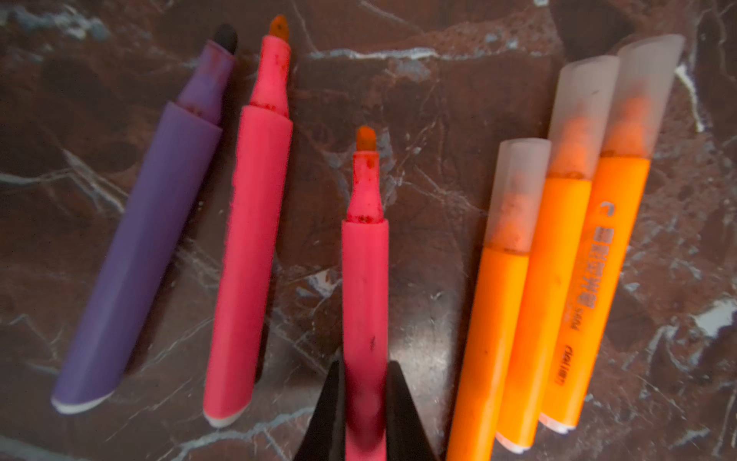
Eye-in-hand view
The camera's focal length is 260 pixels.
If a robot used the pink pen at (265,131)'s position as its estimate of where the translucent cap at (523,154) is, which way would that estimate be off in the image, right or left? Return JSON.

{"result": "left"}

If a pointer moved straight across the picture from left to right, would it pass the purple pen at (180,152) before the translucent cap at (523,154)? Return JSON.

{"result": "yes"}

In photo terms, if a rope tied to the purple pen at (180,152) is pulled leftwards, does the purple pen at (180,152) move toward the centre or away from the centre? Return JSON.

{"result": "away from the centre"}

